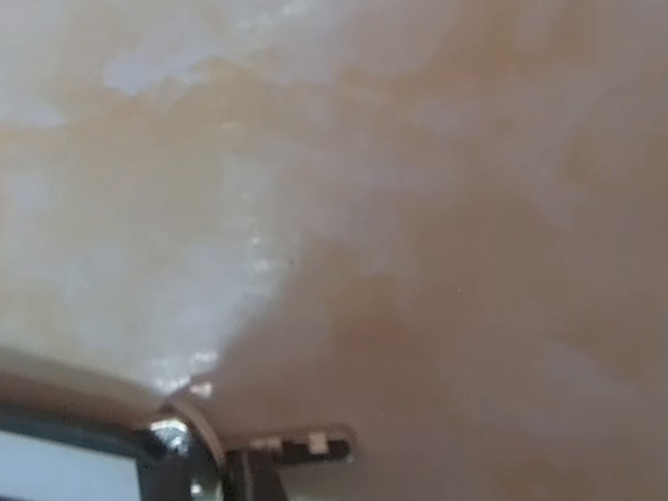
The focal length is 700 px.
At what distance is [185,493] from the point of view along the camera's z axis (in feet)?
0.312

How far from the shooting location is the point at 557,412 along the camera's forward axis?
0.092 m

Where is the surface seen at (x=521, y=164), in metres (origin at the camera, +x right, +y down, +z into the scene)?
(0.020, -0.010, 0.081)

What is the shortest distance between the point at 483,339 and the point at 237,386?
0.034m

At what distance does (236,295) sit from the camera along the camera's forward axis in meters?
0.096

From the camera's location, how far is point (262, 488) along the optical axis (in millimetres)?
92

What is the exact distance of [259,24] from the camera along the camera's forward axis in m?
0.080

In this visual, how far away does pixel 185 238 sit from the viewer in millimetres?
94

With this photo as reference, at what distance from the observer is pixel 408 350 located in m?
0.093

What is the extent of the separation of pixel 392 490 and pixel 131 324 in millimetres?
41

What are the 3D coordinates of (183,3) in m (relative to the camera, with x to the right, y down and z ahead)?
(-0.019, -0.029, 0.081)

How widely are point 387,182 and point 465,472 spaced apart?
0.037m

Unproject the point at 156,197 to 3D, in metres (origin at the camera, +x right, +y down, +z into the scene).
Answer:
(-0.024, -0.007, 0.093)

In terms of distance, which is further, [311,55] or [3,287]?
[3,287]

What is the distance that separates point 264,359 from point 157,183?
0.027 m

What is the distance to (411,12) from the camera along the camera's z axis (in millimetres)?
76

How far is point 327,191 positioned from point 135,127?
0.087 feet

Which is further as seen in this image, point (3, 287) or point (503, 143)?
point (3, 287)

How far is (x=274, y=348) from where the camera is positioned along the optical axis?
9.8 centimetres
